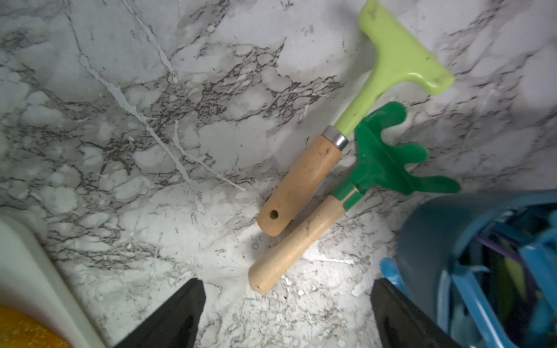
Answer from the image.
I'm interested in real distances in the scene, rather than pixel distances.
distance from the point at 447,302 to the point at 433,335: 66 mm.
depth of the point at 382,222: 165 mm.
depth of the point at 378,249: 166 mm.
